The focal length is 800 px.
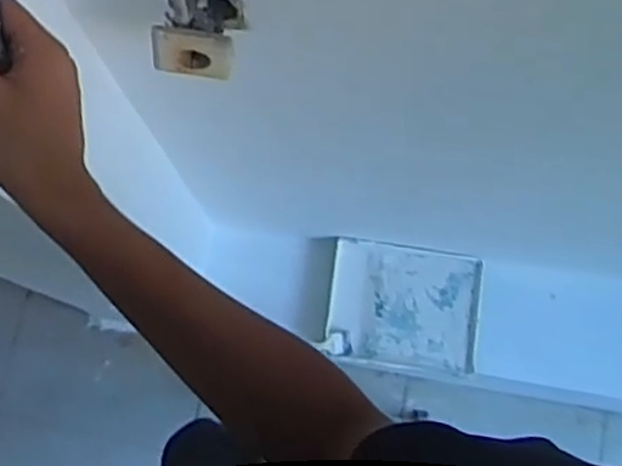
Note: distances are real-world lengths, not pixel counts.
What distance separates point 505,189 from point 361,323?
1.463 feet

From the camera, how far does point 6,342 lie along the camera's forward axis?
2342 mm

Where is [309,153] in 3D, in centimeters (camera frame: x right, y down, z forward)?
(-0.4, -17.9, 180.7)

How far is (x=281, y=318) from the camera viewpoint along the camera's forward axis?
6.110 ft

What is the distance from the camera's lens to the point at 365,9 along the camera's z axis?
1.52m

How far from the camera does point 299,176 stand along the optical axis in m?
1.84

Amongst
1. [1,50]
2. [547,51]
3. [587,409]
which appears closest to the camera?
[1,50]

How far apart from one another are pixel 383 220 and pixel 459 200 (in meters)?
0.19

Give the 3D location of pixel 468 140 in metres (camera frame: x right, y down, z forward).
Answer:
(0.318, -0.188, 1.619)

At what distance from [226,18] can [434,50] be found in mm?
724

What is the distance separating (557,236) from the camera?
1.73 meters

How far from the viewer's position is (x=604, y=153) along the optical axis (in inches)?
57.17

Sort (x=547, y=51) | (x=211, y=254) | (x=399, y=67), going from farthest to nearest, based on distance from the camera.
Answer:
(x=211, y=254), (x=399, y=67), (x=547, y=51)

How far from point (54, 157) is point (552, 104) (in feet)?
3.74

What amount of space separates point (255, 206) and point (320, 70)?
38.0 cm

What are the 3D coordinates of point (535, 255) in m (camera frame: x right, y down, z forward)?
(0.507, 0.051, 1.813)

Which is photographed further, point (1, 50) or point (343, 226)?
point (343, 226)

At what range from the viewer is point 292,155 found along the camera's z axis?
5.980ft

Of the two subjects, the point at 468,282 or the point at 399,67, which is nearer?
the point at 399,67

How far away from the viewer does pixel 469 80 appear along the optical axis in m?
1.49

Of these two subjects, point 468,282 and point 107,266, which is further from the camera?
point 468,282

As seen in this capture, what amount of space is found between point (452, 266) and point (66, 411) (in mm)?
1231

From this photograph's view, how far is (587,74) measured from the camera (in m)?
1.31
